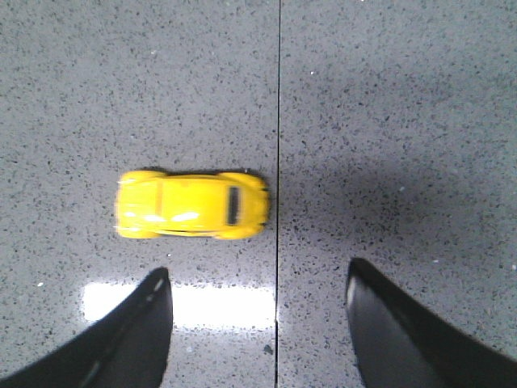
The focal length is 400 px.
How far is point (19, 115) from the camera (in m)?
0.306
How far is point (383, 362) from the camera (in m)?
0.088
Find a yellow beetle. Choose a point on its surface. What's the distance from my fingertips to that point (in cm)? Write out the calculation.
Where the fingertips would meet: pixel (266, 293), depth: about 11.7 cm
Yellow beetle: pixel (224, 205), depth: about 26.6 cm
Forward = object depth - fingertip depth = 26.6 - 11.7 = 14.9 cm
Right of the fingertips: about -2.4 cm
Down from the fingertips: about -1.8 cm
Straight-line distance = sqrt(forward^2 + right^2 + down^2) = sqrt(14.9^2 + (-2.4)^2 + (-1.8)^2) = 15.2 cm
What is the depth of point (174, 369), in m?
0.283
